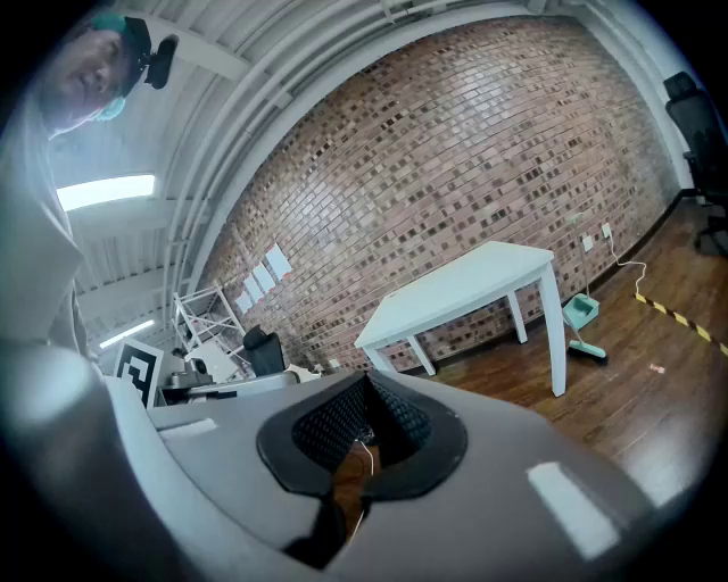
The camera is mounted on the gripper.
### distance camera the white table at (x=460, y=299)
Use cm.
Around 52.0 cm.

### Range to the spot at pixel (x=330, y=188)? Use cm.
Around 113.4 cm.

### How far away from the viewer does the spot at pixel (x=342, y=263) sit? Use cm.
Around 126.8 cm.

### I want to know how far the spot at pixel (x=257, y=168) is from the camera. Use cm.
Around 128.2 cm.

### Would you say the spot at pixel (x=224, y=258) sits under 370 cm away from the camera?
Yep.

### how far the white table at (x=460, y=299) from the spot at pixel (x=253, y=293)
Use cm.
Around 200.0 cm.

